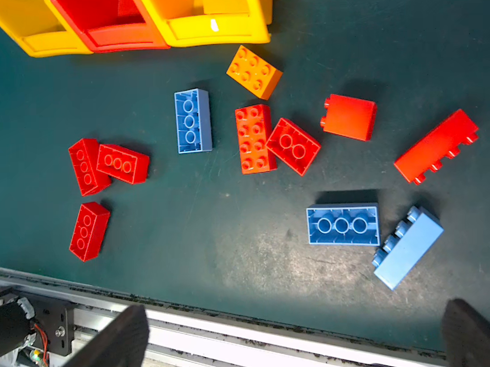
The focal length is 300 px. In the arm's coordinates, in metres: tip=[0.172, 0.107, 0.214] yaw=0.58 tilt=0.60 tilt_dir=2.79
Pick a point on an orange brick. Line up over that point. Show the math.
Orange brick: pixel (251, 71)
Going straight down, the gripper lands at: (358, 211)
Gap right in the image ≈ -0.106 m
Gap up in the image ≈ 0.126 m
Image right, in the arm's axes = (cos(yaw), sin(yaw)) = (cos(0.58), sin(0.58)) = (0.836, 0.548)
Image up, in the arm's axes = (-sin(yaw), cos(yaw)) = (-0.548, 0.836)
Move = gap right · image right + gap up · image up = -0.106 · (0.836, 0.548) + 0.126 · (-0.548, 0.836) = (-0.158, 0.047) m
New position = tip + move = (0.172, 0.107) + (-0.158, 0.047) = (0.014, 0.154) m
Distance to move = √((-0.158)² + 0.047²) = 0.165 m
Lined up before the move (within 0.02 m)? 0.165 ≥ 0.02, so no
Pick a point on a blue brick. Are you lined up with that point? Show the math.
Blue brick: pixel (418, 233)
Going straight down, the gripper lands at: (358, 211)
Gap right in the image ≈ 0.048 m
Gap up in the image ≈ -0.010 m
Image right, in the arm's axes = (cos(yaw), sin(yaw)) = (cos(0.58), sin(0.58)) = (0.836, 0.548)
Image up, in the arm's axes = (-sin(yaw), cos(yaw)) = (-0.548, 0.836)
Move = gap right · image right + gap up · image up = 0.048 · (0.836, 0.548) + (-0.010) · (-0.548, 0.836) = (0.046, 0.018) m
New position = tip + move = (0.172, 0.107) + (0.046, 0.018) = (0.218, 0.125) m
Distance to move = √(0.046² + 0.018²) = 0.049 m
Lined up (within 0.02 m)? 0.049 ≥ 0.02, so no
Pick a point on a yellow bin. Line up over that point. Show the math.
Yellow bin: pixel (233, 20)
Going straight down, the gripper lands at: (358, 211)
Gap right in the image ≈ -0.113 m
Gap up in the image ≈ 0.166 m
Image right, in the arm's axes = (cos(yaw), sin(yaw)) = (cos(0.58), sin(0.58)) = (0.836, 0.548)
Image up, in the arm's axes = (-sin(yaw), cos(yaw)) = (-0.548, 0.836)
Move = gap right · image right + gap up · image up = -0.113 · (0.836, 0.548) + 0.166 · (-0.548, 0.836) = (-0.185, 0.077) m
New position = tip + move = (0.172, 0.107) + (-0.185, 0.077) = (-0.013, 0.184) m
Distance to move = √((-0.185)² + 0.077²) = 0.200 m
Lined up before the move (within 0.02 m)? 0.200 ≥ 0.02, so no
